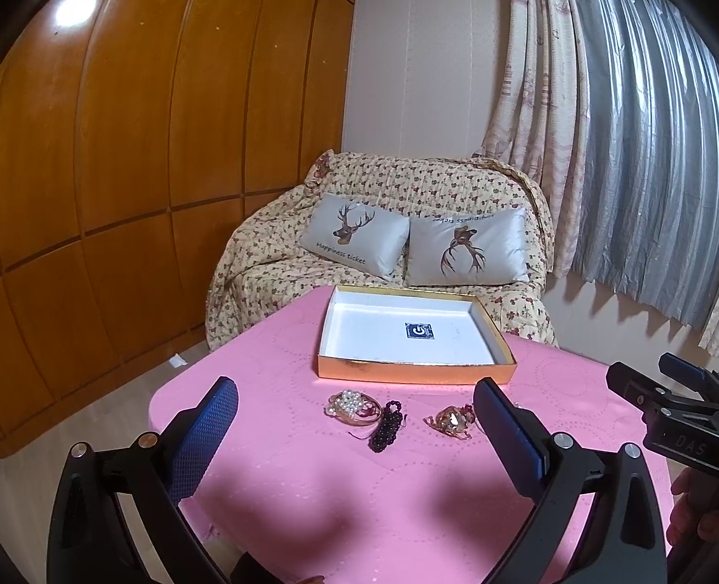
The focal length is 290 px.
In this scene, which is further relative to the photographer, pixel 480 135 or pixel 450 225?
pixel 480 135

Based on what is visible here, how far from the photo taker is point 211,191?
40.71 inches

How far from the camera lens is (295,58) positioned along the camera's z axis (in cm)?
109.2

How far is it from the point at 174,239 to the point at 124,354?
516mm

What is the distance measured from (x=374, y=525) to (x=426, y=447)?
11.1cm

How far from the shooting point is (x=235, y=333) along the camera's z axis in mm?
1203

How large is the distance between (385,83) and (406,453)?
1.803m

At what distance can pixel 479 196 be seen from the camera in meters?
1.126

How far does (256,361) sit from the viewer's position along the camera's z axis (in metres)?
0.383

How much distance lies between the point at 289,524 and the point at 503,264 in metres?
0.991

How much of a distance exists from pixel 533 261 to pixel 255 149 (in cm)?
127.4

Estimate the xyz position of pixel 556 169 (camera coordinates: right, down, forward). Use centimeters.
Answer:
(88.7, -56.0, 97.6)

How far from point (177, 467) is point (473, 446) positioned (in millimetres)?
311

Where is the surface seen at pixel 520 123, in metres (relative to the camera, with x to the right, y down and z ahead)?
(0.768, -0.809, 1.028)

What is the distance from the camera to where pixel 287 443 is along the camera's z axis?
0.874 ft

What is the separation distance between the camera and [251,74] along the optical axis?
0.949 metres

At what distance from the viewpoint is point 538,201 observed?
1009 millimetres

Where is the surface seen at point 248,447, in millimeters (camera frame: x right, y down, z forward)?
(-116, 163, 252)

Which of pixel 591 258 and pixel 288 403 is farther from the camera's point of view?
pixel 591 258

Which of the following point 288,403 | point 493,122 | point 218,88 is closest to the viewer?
point 288,403

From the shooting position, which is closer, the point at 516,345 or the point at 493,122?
the point at 516,345

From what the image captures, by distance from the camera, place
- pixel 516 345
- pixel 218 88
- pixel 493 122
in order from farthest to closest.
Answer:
pixel 493 122, pixel 218 88, pixel 516 345

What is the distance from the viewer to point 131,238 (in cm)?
78.6
